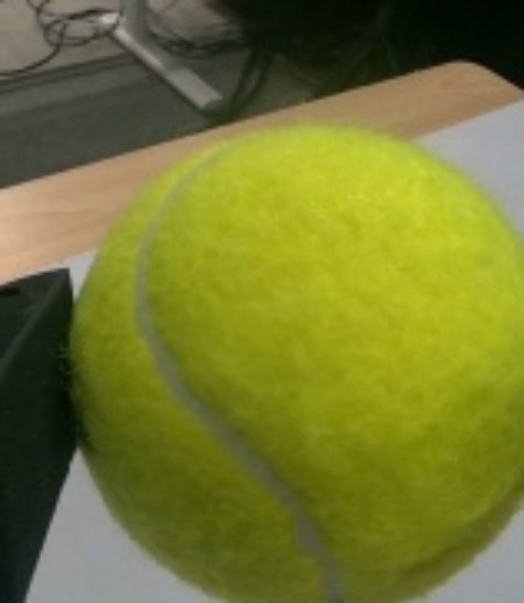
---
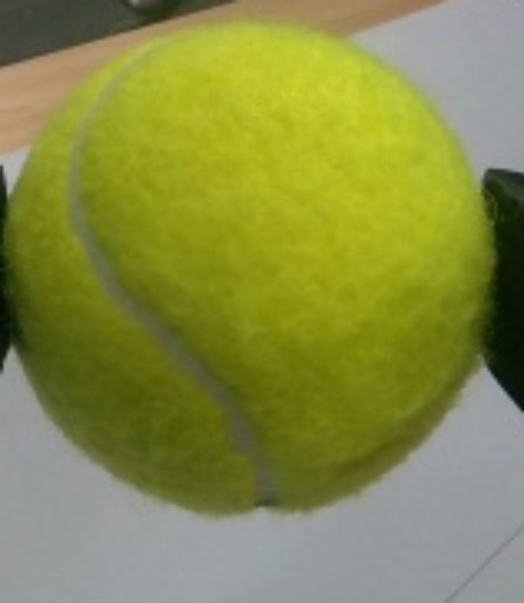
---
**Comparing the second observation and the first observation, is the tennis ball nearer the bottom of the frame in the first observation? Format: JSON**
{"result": "yes"}

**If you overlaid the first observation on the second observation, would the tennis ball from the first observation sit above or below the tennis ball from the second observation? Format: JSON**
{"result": "below"}

